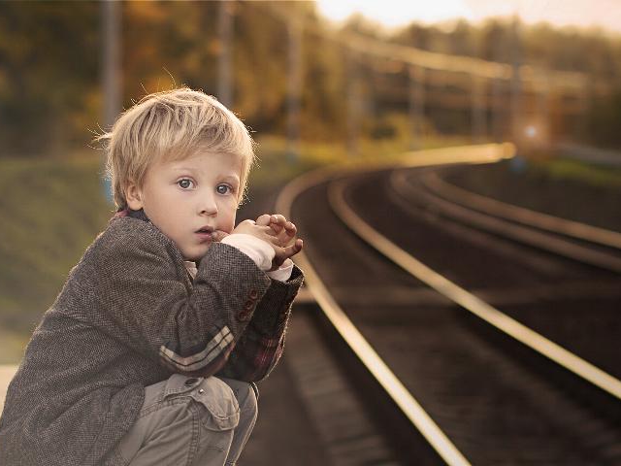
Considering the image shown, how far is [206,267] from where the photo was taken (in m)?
2.70

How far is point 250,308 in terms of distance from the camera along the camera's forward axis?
8.98 feet

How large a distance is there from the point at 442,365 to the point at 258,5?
4744cm

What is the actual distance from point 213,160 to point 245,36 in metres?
47.7

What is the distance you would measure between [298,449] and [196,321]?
2.71 meters

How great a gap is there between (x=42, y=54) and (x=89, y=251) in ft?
89.4

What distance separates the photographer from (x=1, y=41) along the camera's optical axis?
2789 cm

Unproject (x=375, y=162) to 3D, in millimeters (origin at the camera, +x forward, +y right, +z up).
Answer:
(61163, 3672, 3945)

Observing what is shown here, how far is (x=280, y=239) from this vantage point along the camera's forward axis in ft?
9.50

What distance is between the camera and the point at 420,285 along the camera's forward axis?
11799 mm

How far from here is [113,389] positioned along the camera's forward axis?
111 inches

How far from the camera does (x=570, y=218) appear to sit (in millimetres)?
22916

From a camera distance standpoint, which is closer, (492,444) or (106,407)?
(106,407)

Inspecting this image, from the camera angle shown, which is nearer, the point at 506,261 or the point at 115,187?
the point at 115,187

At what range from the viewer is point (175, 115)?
2865 mm

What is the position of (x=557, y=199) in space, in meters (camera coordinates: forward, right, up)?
(26.34, 5.96, 0.81)

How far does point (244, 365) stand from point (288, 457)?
206 cm

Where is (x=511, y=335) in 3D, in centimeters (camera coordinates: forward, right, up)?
(815, 150, -76)

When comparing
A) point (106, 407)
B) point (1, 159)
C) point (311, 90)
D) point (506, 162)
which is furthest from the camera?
point (311, 90)

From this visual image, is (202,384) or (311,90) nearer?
(202,384)

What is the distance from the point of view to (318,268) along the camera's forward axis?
1336 cm

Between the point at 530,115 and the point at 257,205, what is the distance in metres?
18.2

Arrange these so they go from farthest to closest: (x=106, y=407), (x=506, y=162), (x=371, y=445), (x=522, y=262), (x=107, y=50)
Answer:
(x=506, y=162) > (x=107, y=50) > (x=522, y=262) > (x=371, y=445) > (x=106, y=407)
